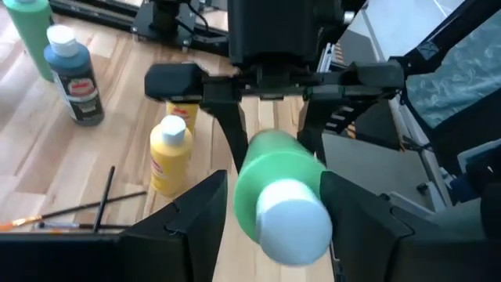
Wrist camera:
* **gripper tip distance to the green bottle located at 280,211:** 25 millimetres
